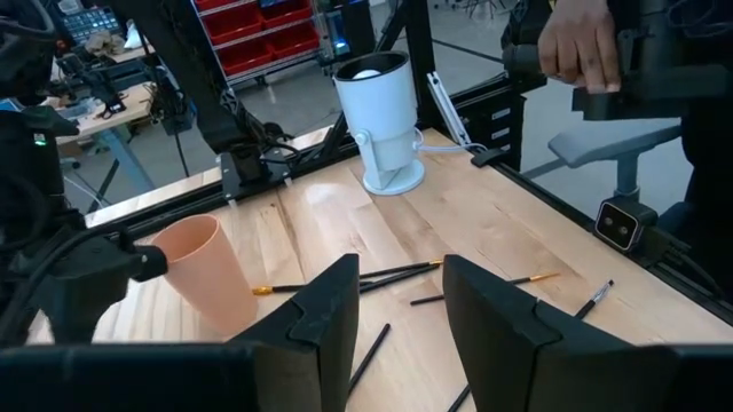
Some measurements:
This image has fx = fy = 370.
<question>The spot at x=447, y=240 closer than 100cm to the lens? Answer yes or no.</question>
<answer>yes</answer>
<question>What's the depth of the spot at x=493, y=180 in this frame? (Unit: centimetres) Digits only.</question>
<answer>56.7</answer>
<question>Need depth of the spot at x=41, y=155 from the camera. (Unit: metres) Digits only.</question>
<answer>0.262</answer>
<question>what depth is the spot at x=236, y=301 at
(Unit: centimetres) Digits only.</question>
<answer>42.0</answer>
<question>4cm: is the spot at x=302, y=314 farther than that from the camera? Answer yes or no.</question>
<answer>yes</answer>
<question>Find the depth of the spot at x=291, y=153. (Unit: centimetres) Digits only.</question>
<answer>74.4</answer>
